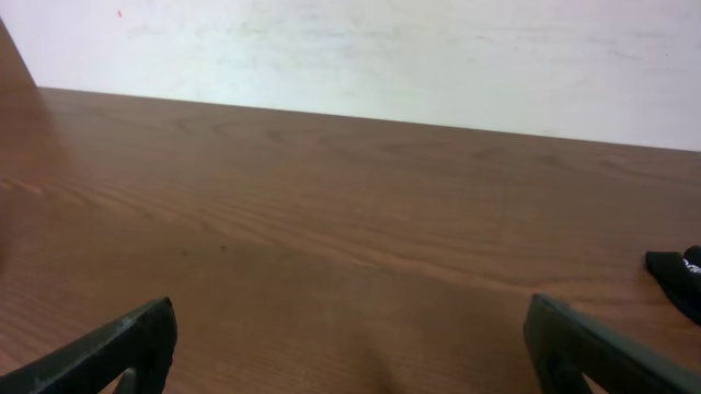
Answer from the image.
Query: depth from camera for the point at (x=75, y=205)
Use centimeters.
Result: 44.0 centimeters
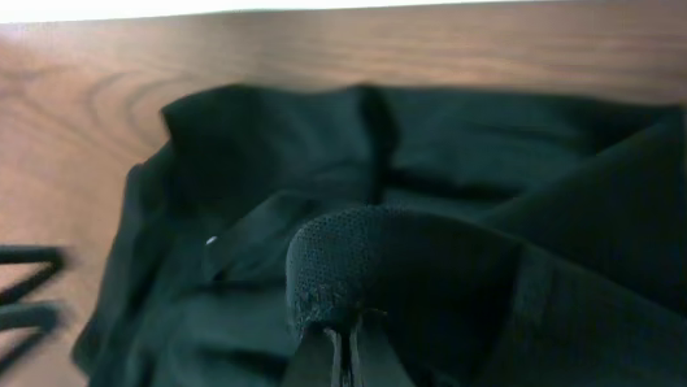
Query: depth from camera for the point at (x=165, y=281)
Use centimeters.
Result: 34.2 centimeters
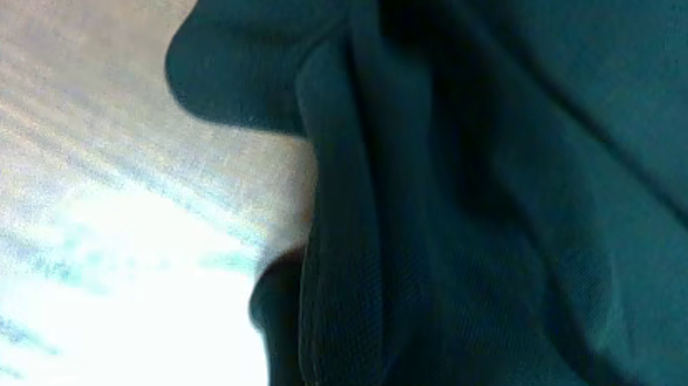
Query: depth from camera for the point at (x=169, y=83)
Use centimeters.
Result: 22.5 centimeters
